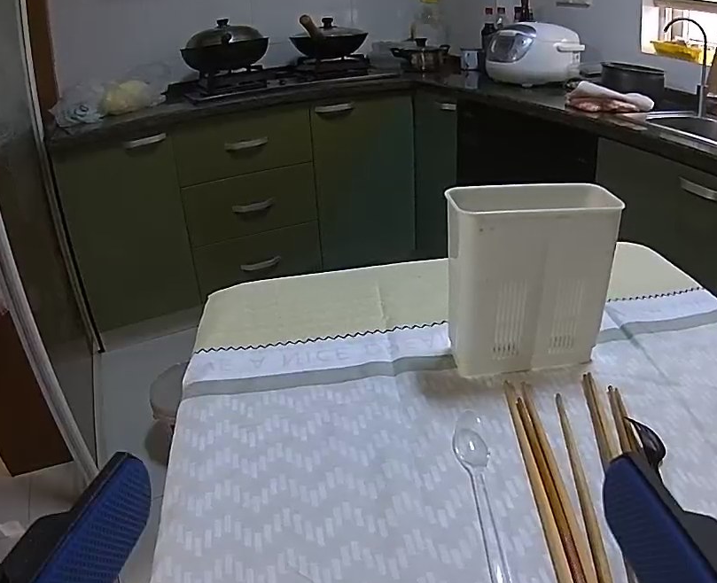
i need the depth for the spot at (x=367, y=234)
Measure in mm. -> 2100 mm
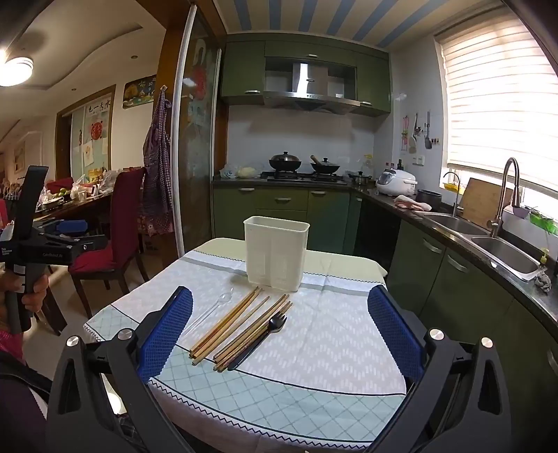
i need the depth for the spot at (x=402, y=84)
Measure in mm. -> 1548 mm
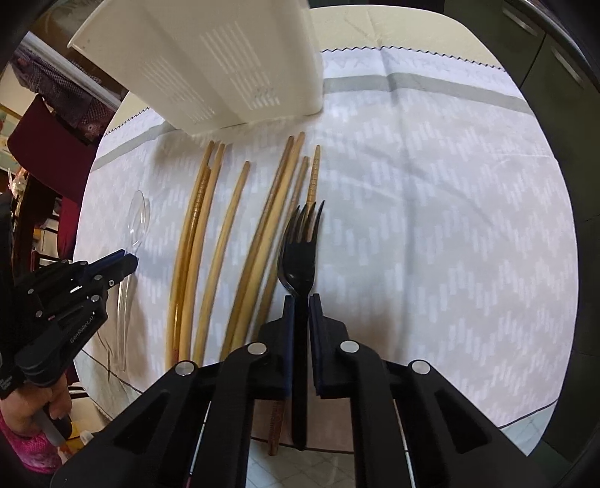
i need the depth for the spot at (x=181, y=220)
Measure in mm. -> 171 mm
